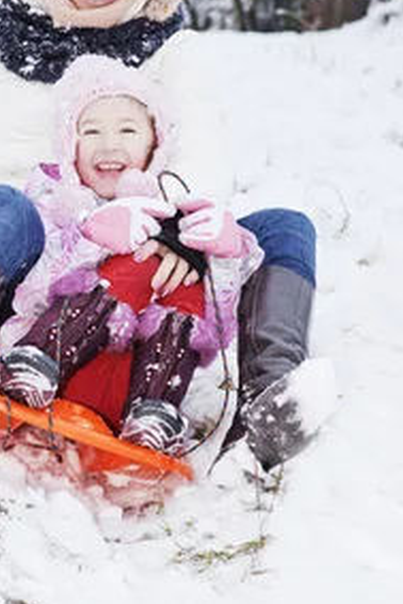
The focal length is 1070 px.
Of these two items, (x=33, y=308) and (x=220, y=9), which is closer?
(x=33, y=308)

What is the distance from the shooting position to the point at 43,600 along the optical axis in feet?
5.50

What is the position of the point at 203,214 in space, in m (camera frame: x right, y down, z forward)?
(0.00, -0.18, 2.22)

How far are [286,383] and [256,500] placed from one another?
23 cm

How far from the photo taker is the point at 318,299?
3.10m

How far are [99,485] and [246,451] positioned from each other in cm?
33

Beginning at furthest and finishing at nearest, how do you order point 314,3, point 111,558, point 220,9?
1. point 220,9
2. point 314,3
3. point 111,558

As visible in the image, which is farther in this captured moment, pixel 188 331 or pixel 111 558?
pixel 188 331

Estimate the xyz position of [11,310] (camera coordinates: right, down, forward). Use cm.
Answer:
(-43, 2, 242)

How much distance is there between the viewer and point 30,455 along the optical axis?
217 cm

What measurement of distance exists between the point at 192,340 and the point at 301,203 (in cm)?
187

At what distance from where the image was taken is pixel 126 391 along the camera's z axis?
92.4 inches

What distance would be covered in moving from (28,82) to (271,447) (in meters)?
1.28

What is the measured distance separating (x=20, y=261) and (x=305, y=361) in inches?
27.0

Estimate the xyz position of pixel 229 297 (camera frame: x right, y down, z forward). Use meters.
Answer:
(0.06, -0.01, 2.37)

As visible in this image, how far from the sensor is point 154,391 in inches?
89.0

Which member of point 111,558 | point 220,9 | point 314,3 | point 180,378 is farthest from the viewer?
point 220,9

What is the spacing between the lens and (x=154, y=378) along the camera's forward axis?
89.5 inches

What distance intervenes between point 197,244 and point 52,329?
0.36 m

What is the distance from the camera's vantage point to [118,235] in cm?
221

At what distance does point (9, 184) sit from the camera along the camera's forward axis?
2.61 m

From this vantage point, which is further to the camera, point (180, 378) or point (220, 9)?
point (220, 9)
